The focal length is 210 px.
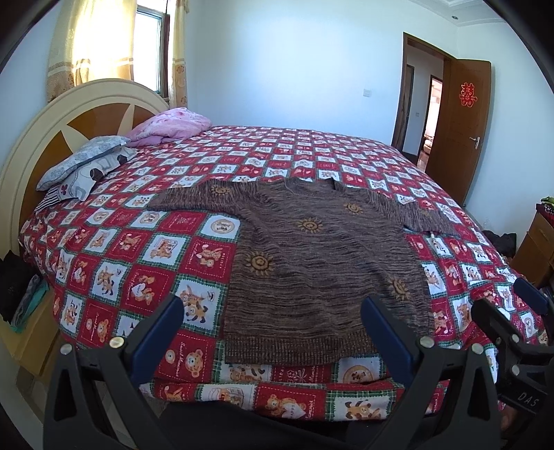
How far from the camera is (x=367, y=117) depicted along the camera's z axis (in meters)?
2.063

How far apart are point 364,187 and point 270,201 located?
1.178 feet

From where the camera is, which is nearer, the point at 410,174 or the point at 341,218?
the point at 341,218

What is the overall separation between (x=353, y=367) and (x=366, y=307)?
0.232 m

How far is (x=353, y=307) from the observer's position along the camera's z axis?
318mm

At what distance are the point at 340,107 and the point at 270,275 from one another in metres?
2.442

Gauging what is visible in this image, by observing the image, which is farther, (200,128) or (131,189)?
(200,128)

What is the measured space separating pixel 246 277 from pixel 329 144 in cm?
104.3

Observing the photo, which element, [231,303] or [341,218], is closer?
[231,303]

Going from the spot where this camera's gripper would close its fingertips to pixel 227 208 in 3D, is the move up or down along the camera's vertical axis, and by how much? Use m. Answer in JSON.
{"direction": "up", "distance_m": 0.100}

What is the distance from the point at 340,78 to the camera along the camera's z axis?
1.825 meters

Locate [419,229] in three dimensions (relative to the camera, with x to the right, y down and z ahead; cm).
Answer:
(39.5, -1.7, 46.0)

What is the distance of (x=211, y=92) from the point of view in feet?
6.656

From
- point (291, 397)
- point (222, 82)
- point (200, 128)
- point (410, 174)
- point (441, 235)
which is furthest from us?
point (222, 82)

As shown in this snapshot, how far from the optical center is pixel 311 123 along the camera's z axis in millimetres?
2205

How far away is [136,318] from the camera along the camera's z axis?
10.96 inches

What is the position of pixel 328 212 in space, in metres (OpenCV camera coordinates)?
(0.140, -0.056, 0.497)

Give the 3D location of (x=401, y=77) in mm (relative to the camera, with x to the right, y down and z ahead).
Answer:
(1588, -1926, 1646)

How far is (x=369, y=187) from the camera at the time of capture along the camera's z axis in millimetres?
668

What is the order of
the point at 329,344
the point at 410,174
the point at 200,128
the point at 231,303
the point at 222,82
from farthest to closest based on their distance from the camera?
the point at 222,82, the point at 200,128, the point at 410,174, the point at 231,303, the point at 329,344

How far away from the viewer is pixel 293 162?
82.3cm

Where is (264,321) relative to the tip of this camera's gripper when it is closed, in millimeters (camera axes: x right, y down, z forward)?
(-9, 94, 172)

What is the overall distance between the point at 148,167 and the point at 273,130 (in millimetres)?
936

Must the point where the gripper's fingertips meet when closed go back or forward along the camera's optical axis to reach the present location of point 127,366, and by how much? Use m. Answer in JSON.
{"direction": "back", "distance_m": 0.075}

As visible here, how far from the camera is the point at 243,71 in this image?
1.865 meters

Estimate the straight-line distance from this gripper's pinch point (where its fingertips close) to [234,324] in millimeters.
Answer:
198
